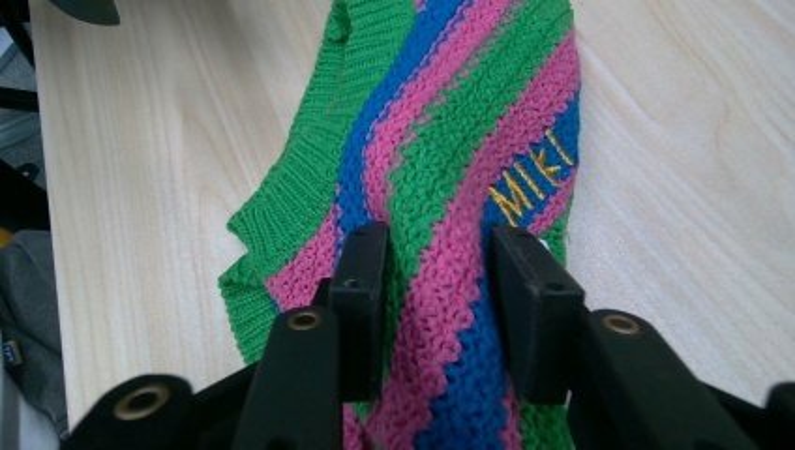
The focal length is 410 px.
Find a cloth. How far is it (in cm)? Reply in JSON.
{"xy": [454, 162], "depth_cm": 10.3}
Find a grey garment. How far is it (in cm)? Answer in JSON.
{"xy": [29, 300], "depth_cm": 26.0}
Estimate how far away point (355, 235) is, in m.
0.089
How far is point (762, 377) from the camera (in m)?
0.111
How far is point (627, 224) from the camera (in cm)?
13.2
